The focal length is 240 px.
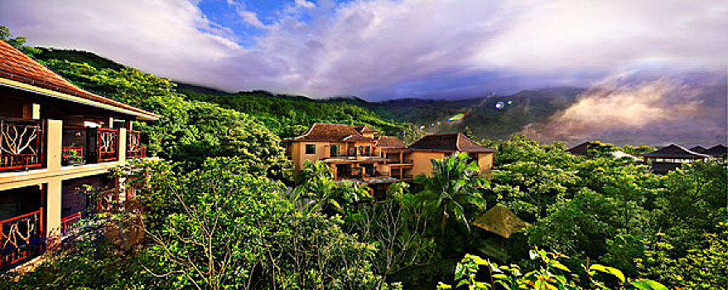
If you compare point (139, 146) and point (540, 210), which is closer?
point (139, 146)

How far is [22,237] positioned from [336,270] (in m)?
7.45

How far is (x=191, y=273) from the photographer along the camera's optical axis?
453cm

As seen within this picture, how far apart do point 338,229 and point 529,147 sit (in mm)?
21888

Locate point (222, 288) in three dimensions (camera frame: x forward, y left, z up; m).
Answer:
(4.63, 2.74, -2.78)

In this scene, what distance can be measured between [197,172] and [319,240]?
3506 millimetres

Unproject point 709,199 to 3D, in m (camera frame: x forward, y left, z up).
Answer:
(7.47, -10.78, -1.69)

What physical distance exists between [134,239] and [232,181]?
2603mm

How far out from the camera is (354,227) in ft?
43.1

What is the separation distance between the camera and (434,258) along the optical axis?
12859 mm

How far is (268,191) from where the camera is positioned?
6.16 metres

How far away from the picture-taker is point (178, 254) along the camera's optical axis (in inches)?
183

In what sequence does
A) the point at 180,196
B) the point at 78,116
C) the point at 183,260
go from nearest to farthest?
the point at 183,260 < the point at 180,196 < the point at 78,116

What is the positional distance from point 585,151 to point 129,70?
49.9m

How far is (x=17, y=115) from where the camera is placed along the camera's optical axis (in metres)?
7.12

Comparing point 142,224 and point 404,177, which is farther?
point 404,177

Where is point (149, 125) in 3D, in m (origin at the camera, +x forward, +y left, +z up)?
(14.84, 13.30, 1.21)

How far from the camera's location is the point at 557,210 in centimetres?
927

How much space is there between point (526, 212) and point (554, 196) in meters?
1.84

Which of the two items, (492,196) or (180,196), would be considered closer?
(180,196)

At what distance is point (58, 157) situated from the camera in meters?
6.33

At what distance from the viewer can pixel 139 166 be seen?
568cm

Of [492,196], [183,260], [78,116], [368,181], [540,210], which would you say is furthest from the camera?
[368,181]
